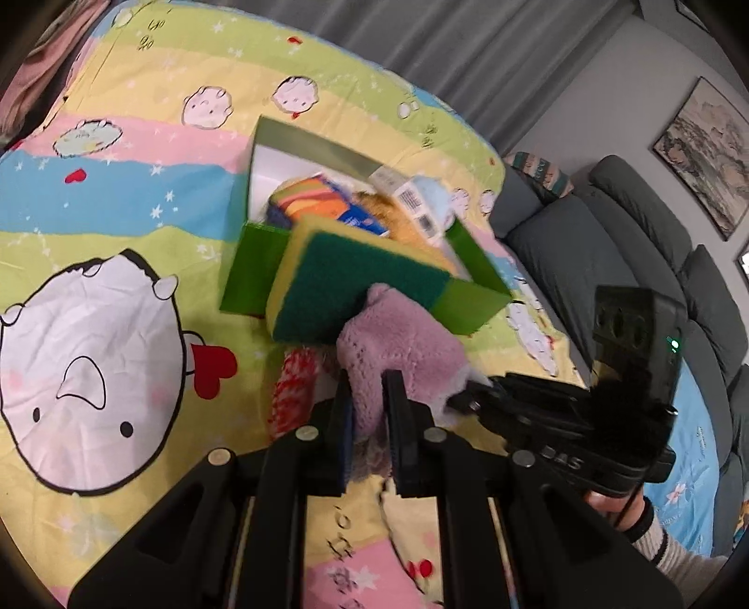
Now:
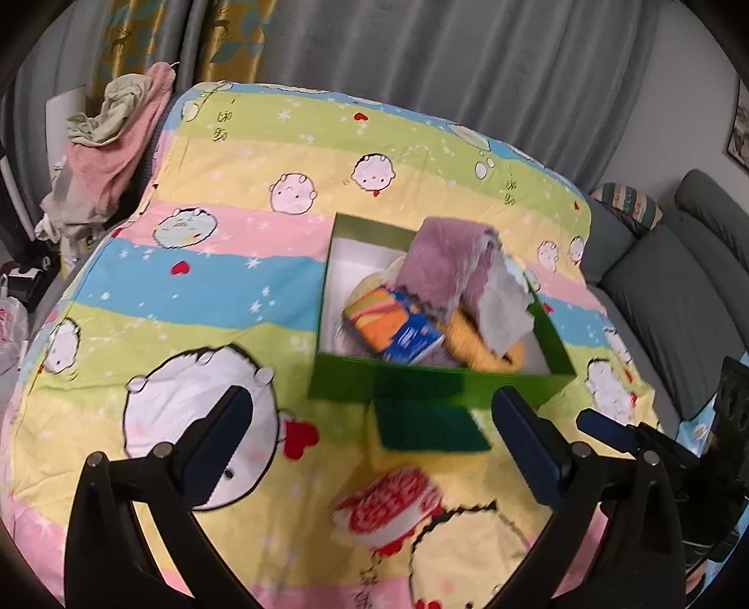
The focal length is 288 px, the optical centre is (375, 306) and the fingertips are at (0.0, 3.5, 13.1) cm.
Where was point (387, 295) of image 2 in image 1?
[322, 184]
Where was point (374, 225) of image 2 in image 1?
[298, 134]
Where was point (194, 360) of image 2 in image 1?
[79, 274]
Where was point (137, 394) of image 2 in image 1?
[12, 327]
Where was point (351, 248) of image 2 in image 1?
[269, 157]
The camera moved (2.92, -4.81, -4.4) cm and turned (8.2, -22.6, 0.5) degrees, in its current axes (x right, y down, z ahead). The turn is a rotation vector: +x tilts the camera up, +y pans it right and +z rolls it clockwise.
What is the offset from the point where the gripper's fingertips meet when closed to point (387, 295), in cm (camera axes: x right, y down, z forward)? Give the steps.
Match in image 1: (322, 184)
Lens distortion: too large to triangulate
Depth ~ 24.8 cm
Right of the camera = (x - centre x) * depth / focal length = (387 - 375) * 24.8 / 288 = 1.0 cm
Down from the camera = (y - centre y) * depth / focal length = (295 - 306) * 24.8 / 288 = -0.9 cm
Offset = (right, down, depth) - fingertips = (1.0, -0.9, 24.8) - (0.0, 3.5, 13.1) = (1.0, -4.4, 11.7) cm
Would closing now pinch that exact spot? no
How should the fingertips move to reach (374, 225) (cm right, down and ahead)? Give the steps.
Match in image 1: (298, 134)
Lens distortion: too large to triangulate
Depth ~ 34.0 cm
Right of the camera ~ -0.2 cm
Down from the camera ~ -9.9 cm
Offset = (right, down, depth) - fingertips = (-0.2, -9.9, 34.0) - (0.0, 3.5, 13.1) = (-0.2, -13.4, 20.9) cm
Would closing now pinch that exact spot? no
